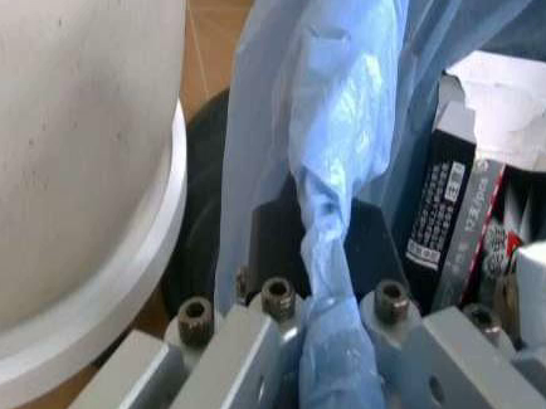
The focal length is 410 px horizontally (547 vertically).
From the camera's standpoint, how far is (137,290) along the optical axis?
387 millimetres

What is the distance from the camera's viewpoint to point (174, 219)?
420 mm

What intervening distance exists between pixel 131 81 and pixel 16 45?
79mm

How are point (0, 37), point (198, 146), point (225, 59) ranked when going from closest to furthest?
1. point (0, 37)
2. point (198, 146)
3. point (225, 59)

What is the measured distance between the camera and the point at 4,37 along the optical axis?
6.86 inches

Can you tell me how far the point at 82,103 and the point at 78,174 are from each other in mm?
40

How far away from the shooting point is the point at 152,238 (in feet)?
1.30

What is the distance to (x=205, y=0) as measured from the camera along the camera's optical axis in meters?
0.74

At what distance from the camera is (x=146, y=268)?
1.274 ft

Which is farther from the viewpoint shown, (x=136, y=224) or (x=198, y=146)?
(x=198, y=146)

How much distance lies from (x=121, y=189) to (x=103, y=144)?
4.6cm

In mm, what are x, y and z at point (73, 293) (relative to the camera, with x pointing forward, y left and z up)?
(343, 168, -57)

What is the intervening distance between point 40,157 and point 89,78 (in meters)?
0.04

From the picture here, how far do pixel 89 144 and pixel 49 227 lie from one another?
0.05m

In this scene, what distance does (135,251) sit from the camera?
0.38 metres

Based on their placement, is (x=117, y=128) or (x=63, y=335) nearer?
(x=117, y=128)

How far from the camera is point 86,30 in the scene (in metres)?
0.21

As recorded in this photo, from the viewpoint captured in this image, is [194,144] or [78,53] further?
[194,144]

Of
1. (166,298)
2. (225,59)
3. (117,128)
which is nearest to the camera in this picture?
(117,128)

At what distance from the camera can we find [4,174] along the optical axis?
208mm

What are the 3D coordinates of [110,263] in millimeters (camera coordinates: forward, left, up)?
(364, 146, -40)

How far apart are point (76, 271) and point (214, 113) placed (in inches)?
11.92

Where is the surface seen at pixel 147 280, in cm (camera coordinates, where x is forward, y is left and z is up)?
(39.7, 12.2, -5.6)
